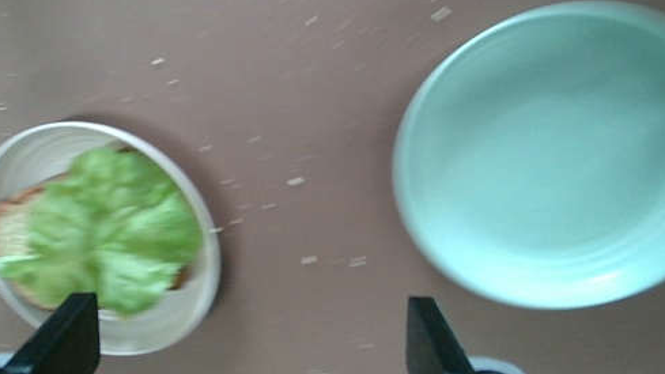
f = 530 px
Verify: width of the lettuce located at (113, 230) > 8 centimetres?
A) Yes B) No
A)
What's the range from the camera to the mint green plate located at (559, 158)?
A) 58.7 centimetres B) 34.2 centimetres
B)
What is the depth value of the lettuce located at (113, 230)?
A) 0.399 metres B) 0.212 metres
A)
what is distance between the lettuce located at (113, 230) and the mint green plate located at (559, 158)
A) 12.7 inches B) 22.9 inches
A)
